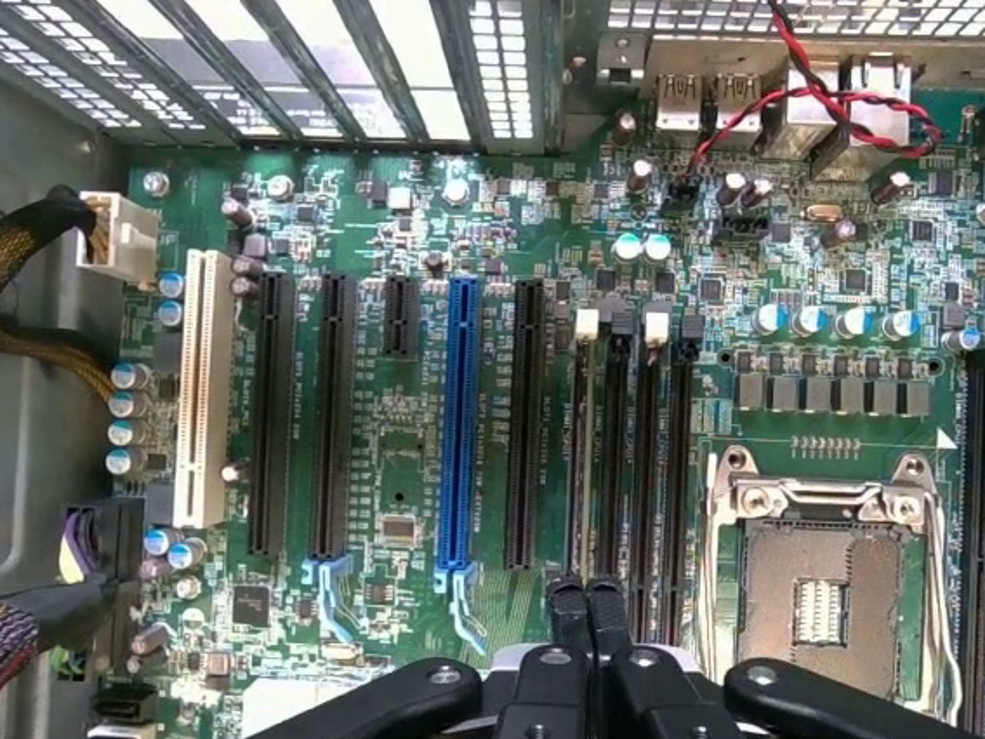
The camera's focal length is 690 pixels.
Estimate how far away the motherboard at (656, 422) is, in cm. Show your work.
Real size ≈ 27.2 cm
Edge pixels: (110, 458), (966, 403)
Apparent size = sqrt((966 - 110)^2 + (458 - 403)^2) = 858 px
Depth = focal length * real size / apparent size = 690 * 27.2 / 858 = 21.9 cm
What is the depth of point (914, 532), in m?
0.213
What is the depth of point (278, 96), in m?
0.191
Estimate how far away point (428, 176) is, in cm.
22.2
